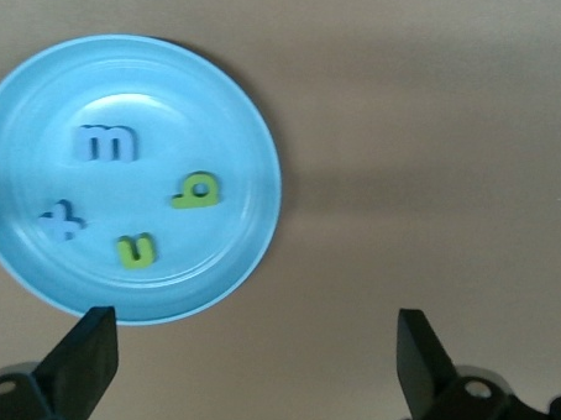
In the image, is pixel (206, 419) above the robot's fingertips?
No.

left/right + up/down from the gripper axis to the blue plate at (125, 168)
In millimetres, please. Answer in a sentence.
To center the blue plate at (125, 168) on the tool axis, the gripper moves 101 millimetres left and 38 millimetres up.

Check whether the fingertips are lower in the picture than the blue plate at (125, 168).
Yes.

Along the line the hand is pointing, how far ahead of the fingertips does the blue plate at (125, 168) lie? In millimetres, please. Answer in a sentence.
The approach depth from the fingertips to the blue plate at (125, 168) is about 168 millimetres.

